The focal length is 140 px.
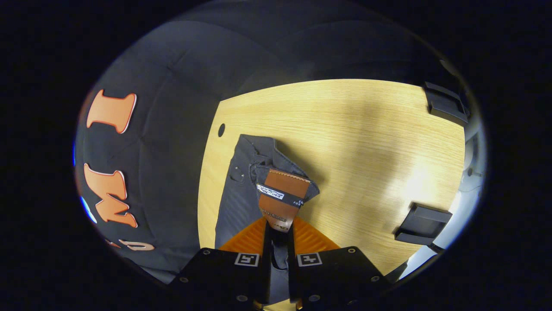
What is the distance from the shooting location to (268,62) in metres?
0.50

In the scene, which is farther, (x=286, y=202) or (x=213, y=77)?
(x=213, y=77)

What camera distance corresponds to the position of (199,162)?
0.54 meters

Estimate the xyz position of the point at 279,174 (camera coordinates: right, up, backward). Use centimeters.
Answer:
(0.3, -1.8, -13.9)

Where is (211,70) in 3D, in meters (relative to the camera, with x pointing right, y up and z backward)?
(-0.270, 0.412, -0.408)

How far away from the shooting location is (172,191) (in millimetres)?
463

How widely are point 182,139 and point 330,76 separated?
792mm

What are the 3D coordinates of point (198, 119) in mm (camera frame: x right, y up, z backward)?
(-318, 184, -476)

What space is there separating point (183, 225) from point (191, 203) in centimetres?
17.8

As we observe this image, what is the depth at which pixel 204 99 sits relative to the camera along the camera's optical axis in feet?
1.51

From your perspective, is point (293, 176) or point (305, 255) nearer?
point (305, 255)

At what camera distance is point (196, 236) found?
612mm

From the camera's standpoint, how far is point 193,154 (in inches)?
20.04

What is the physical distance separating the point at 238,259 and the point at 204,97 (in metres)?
0.60

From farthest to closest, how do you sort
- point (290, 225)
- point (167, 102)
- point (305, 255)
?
1. point (167, 102)
2. point (290, 225)
3. point (305, 255)

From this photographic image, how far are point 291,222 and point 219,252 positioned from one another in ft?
0.23

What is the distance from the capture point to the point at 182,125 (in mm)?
431

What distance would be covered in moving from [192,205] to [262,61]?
856 millimetres

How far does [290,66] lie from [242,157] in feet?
1.88

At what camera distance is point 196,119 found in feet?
1.53

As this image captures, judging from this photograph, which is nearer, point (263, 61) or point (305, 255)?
point (305, 255)

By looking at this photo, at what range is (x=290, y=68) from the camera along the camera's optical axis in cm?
54.2

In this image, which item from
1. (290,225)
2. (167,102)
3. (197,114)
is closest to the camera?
(290,225)
